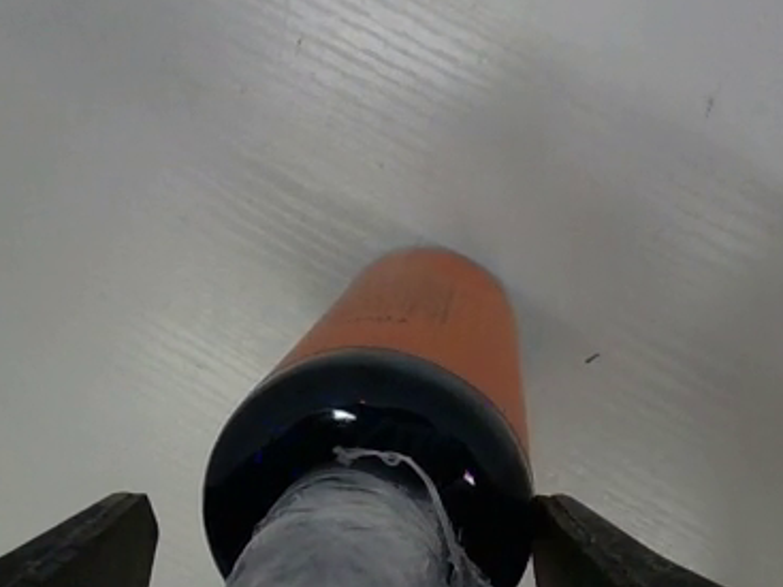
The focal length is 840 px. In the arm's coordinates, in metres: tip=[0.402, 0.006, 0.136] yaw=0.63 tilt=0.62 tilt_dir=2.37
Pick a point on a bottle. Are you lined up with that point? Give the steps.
Bottle: pixel (408, 334)
Going straight down, the gripper lands at: (338, 510)
Error right in the picture ≈ 0.011 m
Error up in the picture ≈ 0.030 m
Picture right, in the arm's axes = (cos(yaw), sin(yaw)) = (cos(0.63), sin(0.63)) = (0.808, 0.589)
Picture up, in the arm's axes = (-sin(yaw), cos(yaw)) = (-0.589, 0.808)
Move = error right × picture right + error up × picture up = 0.011 × (0.808, 0.589) + 0.030 × (-0.589, 0.808) = (-0.009, 0.031) m
New position = tip + move = (0.402, 0.006) + (-0.009, 0.031) = (0.393, 0.037) m
Distance to move = √((-0.009)² + 0.031²) = 0.032 m
Lined up (within 0.02 m)? 0.032 ≥ 0.02, so no
